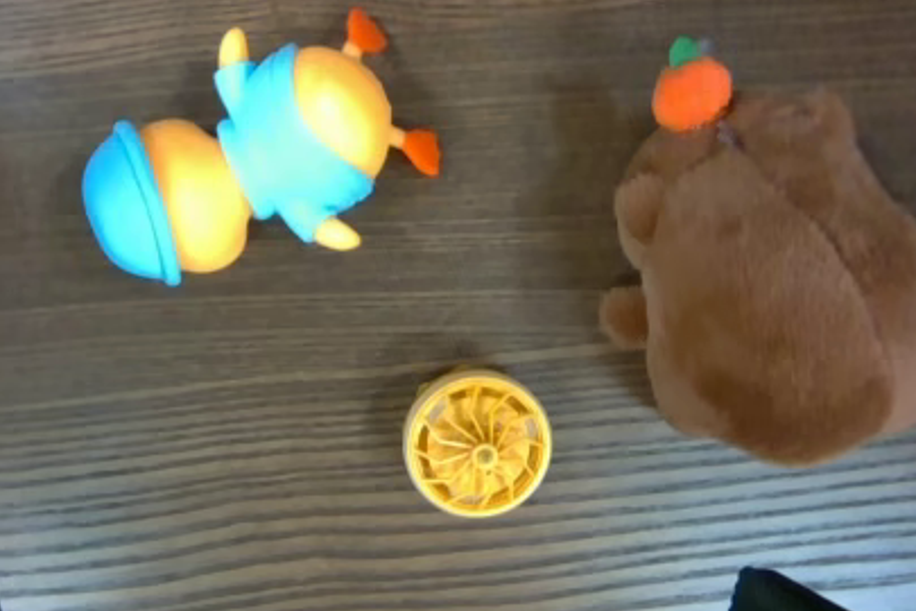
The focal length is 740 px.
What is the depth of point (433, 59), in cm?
26.3
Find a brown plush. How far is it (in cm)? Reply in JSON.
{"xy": [794, 317], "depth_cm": 18.9}
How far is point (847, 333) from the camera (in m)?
0.186
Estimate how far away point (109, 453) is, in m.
0.276
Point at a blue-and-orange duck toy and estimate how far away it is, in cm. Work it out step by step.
Pixel: (182, 184)
Opposite edges: (85, 180), (391, 119)
Size in the image = sqrt((391 - 85)**2 + (180 - 119)**2) = 312 px
Actual size ~ 9.7 cm
Depth = focal length * actual size / size in the image = 740 * 9.7 / 312 = 23.0 cm
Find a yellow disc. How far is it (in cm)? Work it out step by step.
Pixel: (478, 426)
Opposite edges: (478, 369), (478, 517)
Size in the image = 517 - 369 = 148 px
Actual size ~ 5.1 cm
Depth = focal length * actual size / size in the image = 740 * 5.1 / 148 = 25.5 cm
